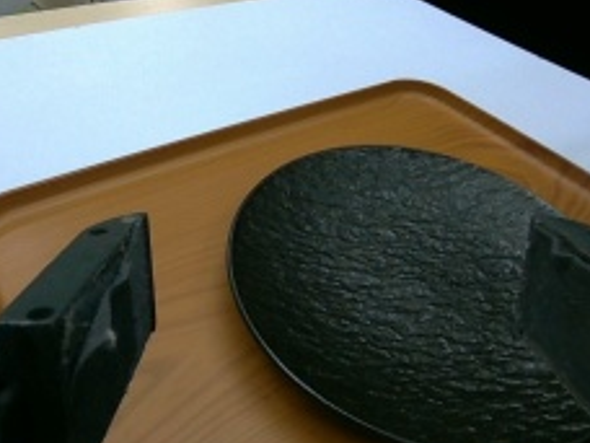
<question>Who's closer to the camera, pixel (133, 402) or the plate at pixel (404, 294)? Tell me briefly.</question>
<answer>Between pixel (133, 402) and the plate at pixel (404, 294), the lens is nearest to pixel (133, 402).</answer>
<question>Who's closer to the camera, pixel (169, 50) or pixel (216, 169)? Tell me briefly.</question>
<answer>Between pixel (169, 50) and pixel (216, 169), the lens is nearest to pixel (216, 169).</answer>
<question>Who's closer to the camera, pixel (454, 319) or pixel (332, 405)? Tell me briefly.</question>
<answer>Between pixel (454, 319) and pixel (332, 405), the lens is nearest to pixel (332, 405).</answer>
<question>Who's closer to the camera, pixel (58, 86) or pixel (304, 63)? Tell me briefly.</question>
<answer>Between pixel (58, 86) and pixel (304, 63), the lens is nearest to pixel (58, 86).</answer>
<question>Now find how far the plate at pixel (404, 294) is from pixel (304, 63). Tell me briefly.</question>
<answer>The estimated distance from the plate at pixel (404, 294) to pixel (304, 63) is 28.7 cm.</answer>
